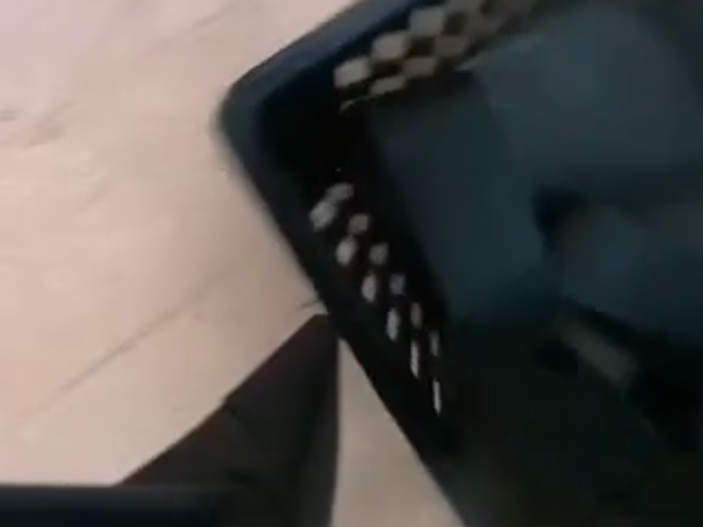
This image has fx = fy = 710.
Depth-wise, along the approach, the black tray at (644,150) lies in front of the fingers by 3.9 centimetres.
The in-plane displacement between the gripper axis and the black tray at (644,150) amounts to 5.3 centimetres right and 2.1 centimetres up.
